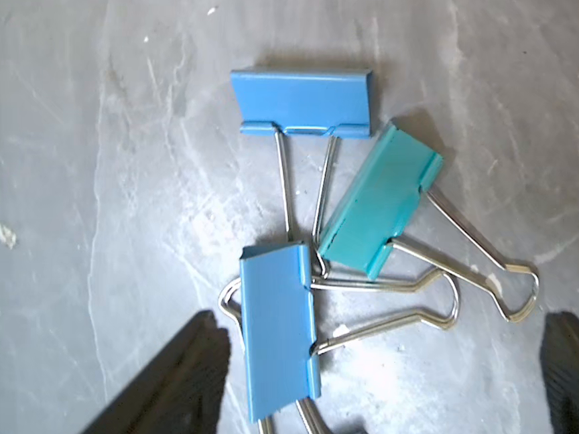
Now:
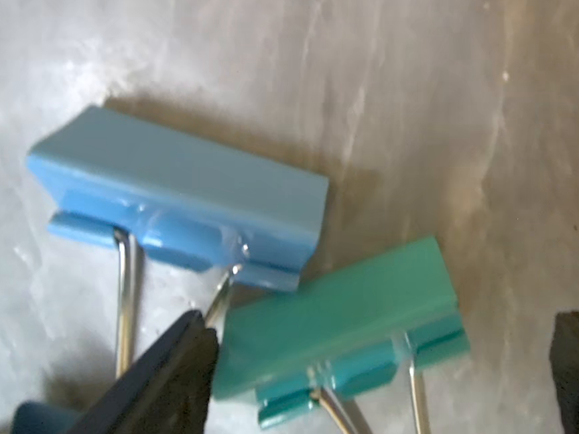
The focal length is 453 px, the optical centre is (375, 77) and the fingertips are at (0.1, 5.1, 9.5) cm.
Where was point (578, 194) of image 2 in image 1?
[518, 32]
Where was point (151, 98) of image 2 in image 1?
[273, 57]
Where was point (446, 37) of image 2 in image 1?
out of view
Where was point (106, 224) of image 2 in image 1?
[268, 122]
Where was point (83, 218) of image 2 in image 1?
[256, 121]
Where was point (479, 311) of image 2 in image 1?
[486, 124]
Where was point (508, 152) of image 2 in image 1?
[465, 22]
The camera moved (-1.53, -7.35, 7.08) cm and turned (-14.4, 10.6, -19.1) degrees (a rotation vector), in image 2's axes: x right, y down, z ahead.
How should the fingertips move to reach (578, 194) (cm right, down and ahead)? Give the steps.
In image 1: (518, 32)
Lens distortion: small
Without the rotation = (518, 32) rotated by (14.4, -10.6, 19.1) degrees = (461, -45)
Disparity in y = -45 − 194 = -239 px
Pixels from centre = -45 − 77 = -122 px
Depth = (focal length × move down − pixels from centre × move ahead) ÷ disparity = (453 × (-7.35) − (-122) × 7.08) ÷ (-239) = (-3329.55 − (-863.76)) ÷ (-239) = -2465.79 ÷ (-239) = 10.3 cm
Right of the camera ≈ 4.6 cm
Down from the camera ≈ 2.5 cm
From the fingertips = (right, down, depth) − fingertips = (4.6, 2.5, 10.3) − (0.1, 5.1, 9.5) = (4.5, -2.6, 0.8) cm
If I closed now, would that point be between the fingertips? no
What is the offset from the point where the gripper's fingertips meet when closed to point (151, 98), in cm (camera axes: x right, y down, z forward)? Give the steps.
In image 1: (273, 57)
Lens distortion: small
Without the rotation = (273, 57) rotated by (14.4, -10.6, 19.1) degrees = (207, -116)
Disparity in y = -116 − 98 = -214 px
Pixels from centre = -116 − 77 = -193 px
Depth = (focal length × move down − pixels from centre × move ahead) ÷ disparity = (453 × (-7.35) − (-193) × 7.08) ÷ (-214) = (-3329.55 − (-1366.44)) ÷ (-214) = -1963.11 ÷ (-214) = 9.2 cm
Right of the camera = (x − centre x) × depth ÷ focal length = (151 − 375) × 9.2 ÷ 453 = -4.5 cm
Down from the camera = (y − centre y) × depth ÷ focal length = (98 − 77) × 9.2 ÷ 453 = 0.4 cm
From the fingertips = (right, down, depth) − fingertips = (-4.5, 0.4, 9.2) − (0.1, 5.1, 9.5) = (-4.6, -4.7, -0.3) cm
If I closed now, would that point be between the fingertips? no
